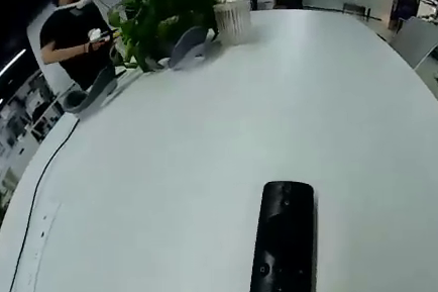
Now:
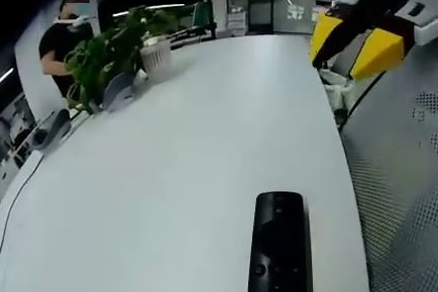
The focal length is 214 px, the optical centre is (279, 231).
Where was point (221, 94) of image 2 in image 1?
[339, 70]
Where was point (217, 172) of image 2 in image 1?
[402, 168]
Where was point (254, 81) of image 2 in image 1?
[363, 63]
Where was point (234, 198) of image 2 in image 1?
[429, 201]
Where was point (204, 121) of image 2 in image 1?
[347, 100]
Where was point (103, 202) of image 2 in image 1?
[246, 180]
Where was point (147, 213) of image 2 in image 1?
[343, 205]
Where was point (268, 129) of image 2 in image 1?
[418, 128]
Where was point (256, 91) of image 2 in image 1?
[376, 76]
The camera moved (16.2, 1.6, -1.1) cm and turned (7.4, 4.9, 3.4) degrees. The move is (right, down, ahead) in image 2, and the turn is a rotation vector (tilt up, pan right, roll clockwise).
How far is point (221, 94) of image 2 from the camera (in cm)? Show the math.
Same point in image 1: (339, 70)
Lens distortion: too large to triangulate
Depth by eye ~ 31.3 cm
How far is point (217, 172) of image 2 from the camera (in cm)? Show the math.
Same point in image 1: (402, 168)
Lens distortion: too large to triangulate
Depth by eye ~ 20.3 cm
